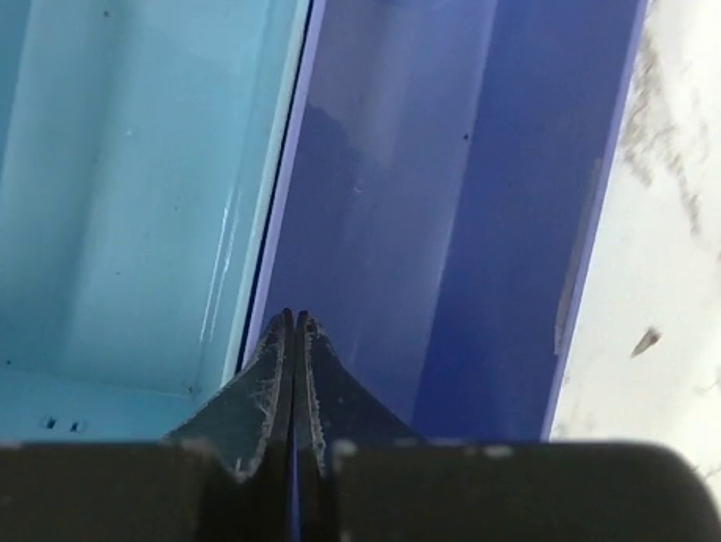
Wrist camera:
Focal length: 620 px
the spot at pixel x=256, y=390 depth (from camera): 3.8 inches
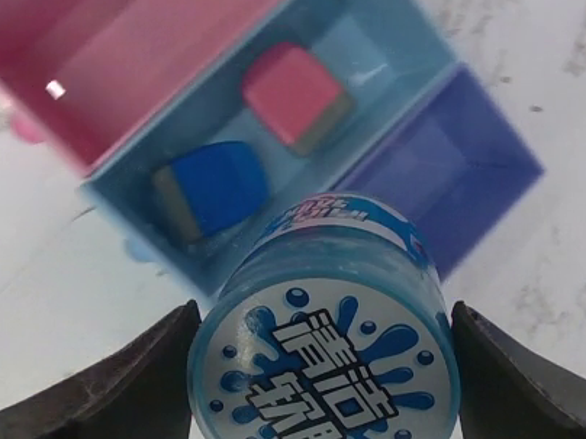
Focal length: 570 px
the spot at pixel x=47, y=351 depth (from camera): 12.2 inches
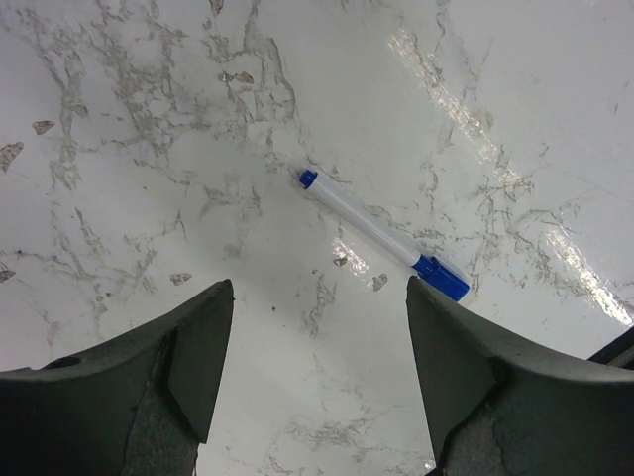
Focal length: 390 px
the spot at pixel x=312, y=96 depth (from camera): 6.8 inches
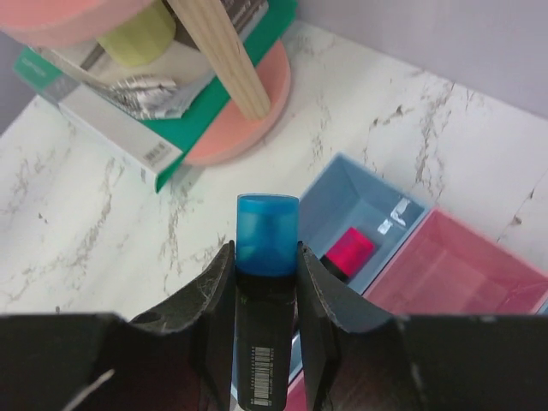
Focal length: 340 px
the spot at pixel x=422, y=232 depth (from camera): 9.0 inches
